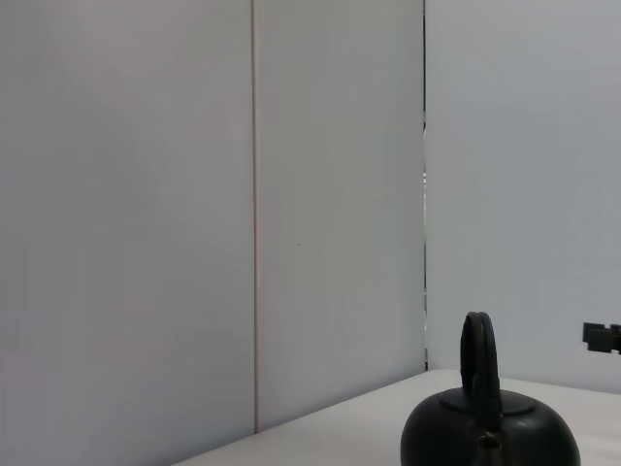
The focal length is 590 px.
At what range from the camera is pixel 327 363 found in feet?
2.515

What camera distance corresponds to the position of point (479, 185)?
905mm

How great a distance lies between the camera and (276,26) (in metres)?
0.685

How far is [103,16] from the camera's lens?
0.516 meters

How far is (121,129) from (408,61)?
53.3cm

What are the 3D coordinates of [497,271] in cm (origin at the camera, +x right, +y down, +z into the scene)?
(29.1, 5.4, 89.5)

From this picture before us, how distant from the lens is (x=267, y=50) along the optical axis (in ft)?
2.208

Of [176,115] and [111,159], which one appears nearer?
[111,159]

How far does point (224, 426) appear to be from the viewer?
0.630m

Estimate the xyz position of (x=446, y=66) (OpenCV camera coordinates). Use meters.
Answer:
(0.224, -0.265, 0.934)

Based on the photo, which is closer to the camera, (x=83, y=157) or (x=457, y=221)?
(x=83, y=157)

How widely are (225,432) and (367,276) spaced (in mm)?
306

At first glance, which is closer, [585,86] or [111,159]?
[111,159]

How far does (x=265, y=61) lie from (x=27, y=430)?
0.440 m

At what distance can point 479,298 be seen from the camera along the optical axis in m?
0.915

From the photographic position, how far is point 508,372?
89.5 centimetres

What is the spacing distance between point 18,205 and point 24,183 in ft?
0.060

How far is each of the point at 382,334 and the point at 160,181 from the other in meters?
0.442

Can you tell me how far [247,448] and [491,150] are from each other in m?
0.558

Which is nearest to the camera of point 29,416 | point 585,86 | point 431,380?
point 29,416

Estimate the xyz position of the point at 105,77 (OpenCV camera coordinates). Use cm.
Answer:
(-17.2, -13.7, 51.7)

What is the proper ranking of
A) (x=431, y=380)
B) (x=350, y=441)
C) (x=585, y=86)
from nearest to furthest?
(x=350, y=441) → (x=585, y=86) → (x=431, y=380)

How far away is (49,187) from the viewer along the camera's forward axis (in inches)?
18.95
